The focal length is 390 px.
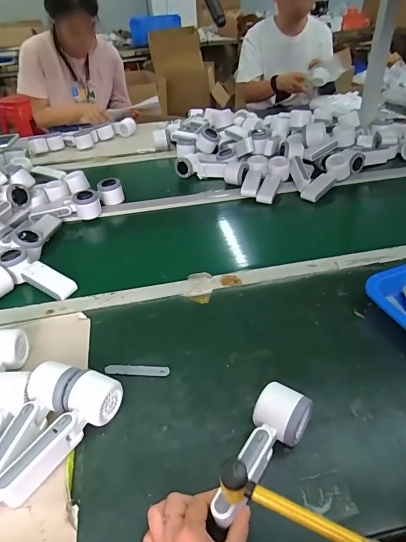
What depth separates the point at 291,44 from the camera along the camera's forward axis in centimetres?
177.6

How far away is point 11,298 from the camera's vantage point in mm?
747

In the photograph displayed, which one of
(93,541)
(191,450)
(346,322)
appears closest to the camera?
(93,541)

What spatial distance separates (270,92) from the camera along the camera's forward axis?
171.6 cm

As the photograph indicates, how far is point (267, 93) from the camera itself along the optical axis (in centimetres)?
173.4

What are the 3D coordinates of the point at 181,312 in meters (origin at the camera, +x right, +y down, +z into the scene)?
(-0.037, 0.071, 0.654)

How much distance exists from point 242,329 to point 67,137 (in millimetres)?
1097

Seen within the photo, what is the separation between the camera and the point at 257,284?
69.4cm

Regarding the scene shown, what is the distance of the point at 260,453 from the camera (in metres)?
0.42

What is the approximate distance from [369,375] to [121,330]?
37.7cm

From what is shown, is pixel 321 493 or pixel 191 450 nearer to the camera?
pixel 321 493

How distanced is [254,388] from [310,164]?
2.416 feet

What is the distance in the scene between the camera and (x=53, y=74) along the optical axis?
1.56m

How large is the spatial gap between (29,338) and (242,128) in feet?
2.76

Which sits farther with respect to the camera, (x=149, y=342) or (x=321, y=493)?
(x=149, y=342)

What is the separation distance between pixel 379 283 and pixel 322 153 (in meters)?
0.58

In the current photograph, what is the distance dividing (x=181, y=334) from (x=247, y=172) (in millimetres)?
585

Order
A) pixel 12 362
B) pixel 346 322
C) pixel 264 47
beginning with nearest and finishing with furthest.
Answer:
pixel 12 362 < pixel 346 322 < pixel 264 47

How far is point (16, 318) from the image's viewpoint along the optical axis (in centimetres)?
65.9

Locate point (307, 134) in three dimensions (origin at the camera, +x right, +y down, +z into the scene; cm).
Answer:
(28.4, -36.8, 104.6)

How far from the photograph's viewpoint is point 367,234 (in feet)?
5.47

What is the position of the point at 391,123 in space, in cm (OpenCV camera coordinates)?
(55.9, -43.7, 115.0)

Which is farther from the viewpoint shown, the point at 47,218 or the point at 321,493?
the point at 47,218
